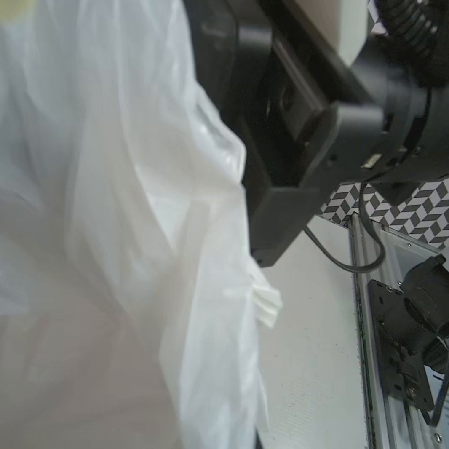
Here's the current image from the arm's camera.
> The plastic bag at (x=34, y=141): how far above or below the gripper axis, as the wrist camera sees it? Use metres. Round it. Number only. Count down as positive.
-0.08
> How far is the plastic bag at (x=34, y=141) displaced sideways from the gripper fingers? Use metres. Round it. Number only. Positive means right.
-0.03
